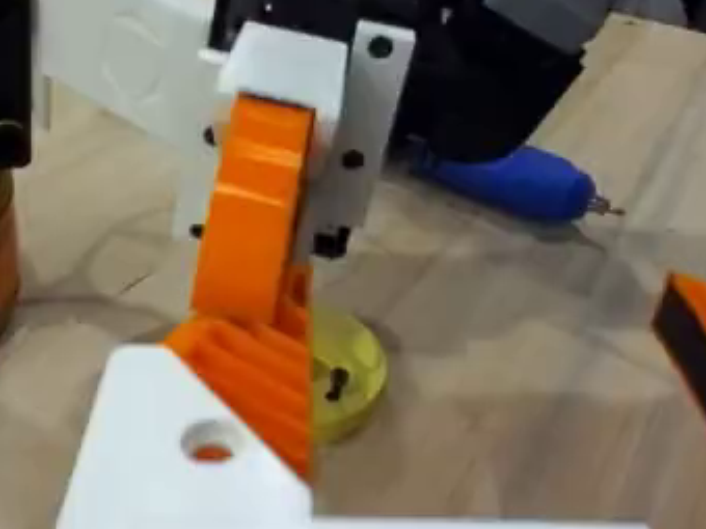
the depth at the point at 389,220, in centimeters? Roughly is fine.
approx. 52 cm

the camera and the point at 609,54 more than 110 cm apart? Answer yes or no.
no

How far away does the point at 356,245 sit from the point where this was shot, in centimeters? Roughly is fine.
approx. 50 cm

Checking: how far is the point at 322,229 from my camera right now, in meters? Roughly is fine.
approx. 0.28 m

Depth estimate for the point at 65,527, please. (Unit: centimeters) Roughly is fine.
approx. 11 cm

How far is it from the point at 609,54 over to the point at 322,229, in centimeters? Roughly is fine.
approx. 64 cm

